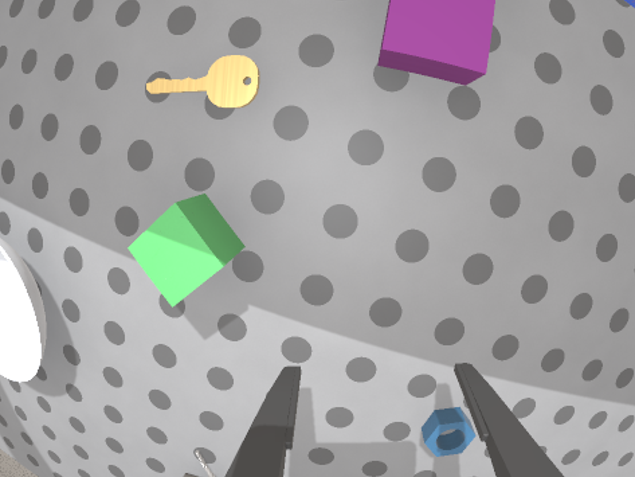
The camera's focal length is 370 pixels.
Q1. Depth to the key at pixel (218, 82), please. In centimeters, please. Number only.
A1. 15.6

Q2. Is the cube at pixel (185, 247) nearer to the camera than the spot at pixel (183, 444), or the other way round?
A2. cube at pixel (185, 247)

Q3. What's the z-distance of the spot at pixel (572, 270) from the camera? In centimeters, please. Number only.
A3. 16.2

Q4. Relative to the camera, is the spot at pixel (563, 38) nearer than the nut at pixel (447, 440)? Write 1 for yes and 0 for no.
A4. 1

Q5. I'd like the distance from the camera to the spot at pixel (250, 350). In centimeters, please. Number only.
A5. 18.8

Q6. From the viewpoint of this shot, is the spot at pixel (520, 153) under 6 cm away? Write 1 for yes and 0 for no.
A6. 0

